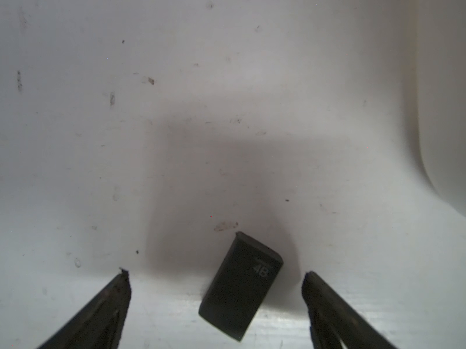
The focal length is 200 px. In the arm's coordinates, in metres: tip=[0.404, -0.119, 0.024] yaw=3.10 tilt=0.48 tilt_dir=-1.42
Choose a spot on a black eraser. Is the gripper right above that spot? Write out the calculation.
Black eraser: pixel (240, 287)
Where the gripper would land: (214, 277)
Offset right in the image ≈ 0.013 m
Offset up in the image ≈ -0.004 m
Image right, in the arm's axes = (cos(yaw), sin(yaw)) = (cos(3.10), sin(3.10)) = (-0.999, 0.042)
Image up, in the arm's axes = (-sin(yaw), cos(yaw)) = (-0.042, -0.999)
Move = offset right · image right + offset up · image up = 0.013 · (-0.999, 0.042) + (-0.004) · (-0.042, -0.999) = (-0.013, 0.005) m
Goal = tip + move = (0.404, -0.119) + (-0.013, 0.005) = (0.391, -0.114) m
Distance to move = √((-0.013)² + 0.005²) = 0.014 m
Lined up (within 0.02 m)? 0.014 < 0.02, so yes
